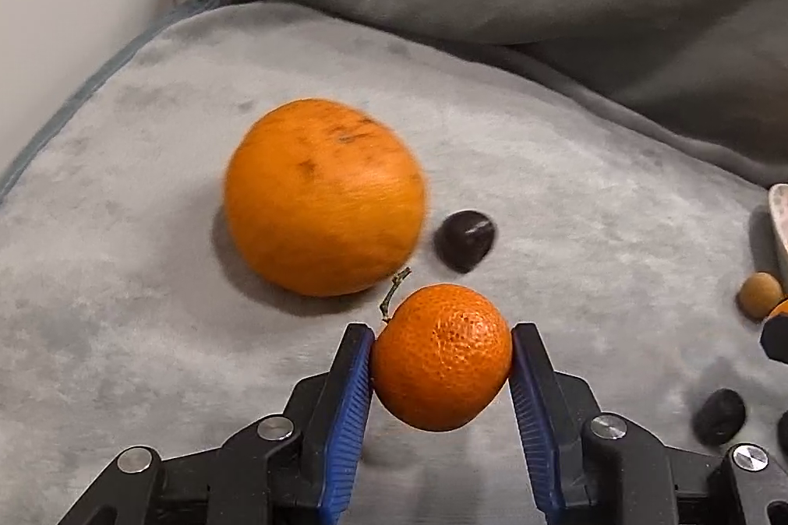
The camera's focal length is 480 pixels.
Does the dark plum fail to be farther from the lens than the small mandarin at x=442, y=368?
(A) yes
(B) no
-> B
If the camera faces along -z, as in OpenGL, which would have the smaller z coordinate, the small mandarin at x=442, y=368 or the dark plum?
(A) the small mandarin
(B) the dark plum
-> B
